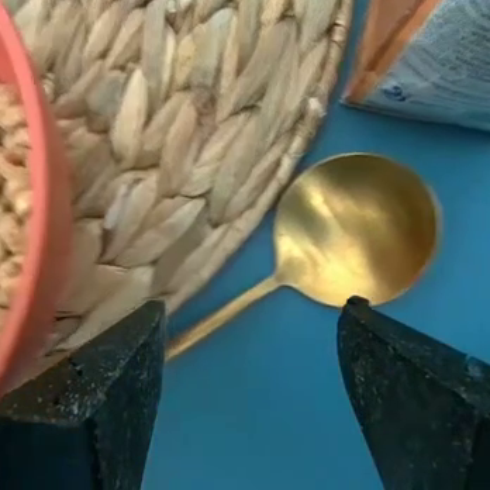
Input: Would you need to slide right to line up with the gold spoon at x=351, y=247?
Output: yes
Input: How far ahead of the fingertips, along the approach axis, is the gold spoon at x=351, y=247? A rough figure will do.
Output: 5 cm
